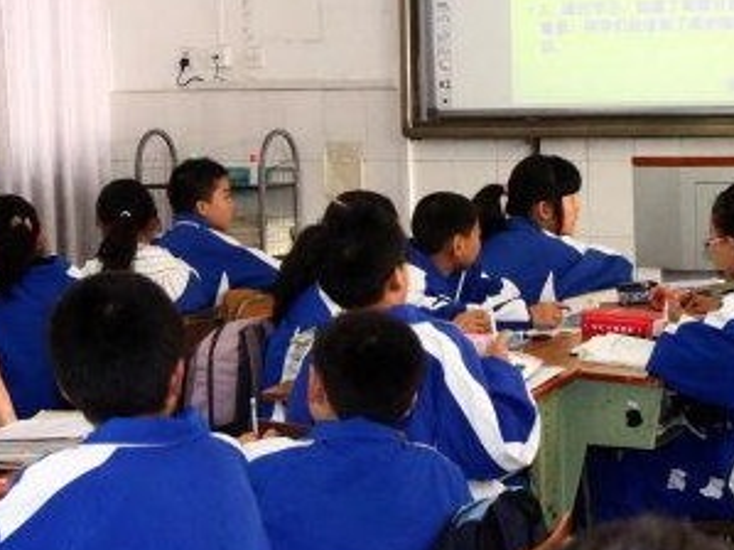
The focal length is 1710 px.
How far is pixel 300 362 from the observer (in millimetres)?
3390

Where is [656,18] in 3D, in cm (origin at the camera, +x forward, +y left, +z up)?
(626, -108, 95)

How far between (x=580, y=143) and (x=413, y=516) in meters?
4.21

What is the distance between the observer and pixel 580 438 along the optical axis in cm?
393

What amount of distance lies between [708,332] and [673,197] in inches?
40.3

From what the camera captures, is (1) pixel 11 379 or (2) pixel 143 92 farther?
(2) pixel 143 92

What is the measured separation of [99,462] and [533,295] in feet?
9.18

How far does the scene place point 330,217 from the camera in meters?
3.53

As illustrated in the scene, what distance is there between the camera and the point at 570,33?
644 centimetres

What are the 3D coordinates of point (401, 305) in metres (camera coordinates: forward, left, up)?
(3.27, -0.07, -0.06)

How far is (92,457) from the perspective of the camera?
2137mm

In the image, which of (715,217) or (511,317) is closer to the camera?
(715,217)

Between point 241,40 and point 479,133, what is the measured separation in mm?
1171

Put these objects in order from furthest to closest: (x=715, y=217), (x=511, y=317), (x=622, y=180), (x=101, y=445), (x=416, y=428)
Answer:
(x=622, y=180), (x=511, y=317), (x=715, y=217), (x=416, y=428), (x=101, y=445)

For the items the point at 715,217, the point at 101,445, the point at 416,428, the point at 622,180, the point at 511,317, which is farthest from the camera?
the point at 622,180

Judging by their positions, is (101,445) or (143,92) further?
(143,92)

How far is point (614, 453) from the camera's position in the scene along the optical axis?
4160mm

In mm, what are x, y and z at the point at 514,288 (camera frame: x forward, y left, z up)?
(4539, -392, -36)

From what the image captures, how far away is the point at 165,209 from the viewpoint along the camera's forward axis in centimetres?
727

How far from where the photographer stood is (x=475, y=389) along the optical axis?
3.15m

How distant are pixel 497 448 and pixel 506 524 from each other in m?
0.80

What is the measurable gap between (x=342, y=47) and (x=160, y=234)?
1457 mm

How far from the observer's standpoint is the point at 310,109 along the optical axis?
6970mm
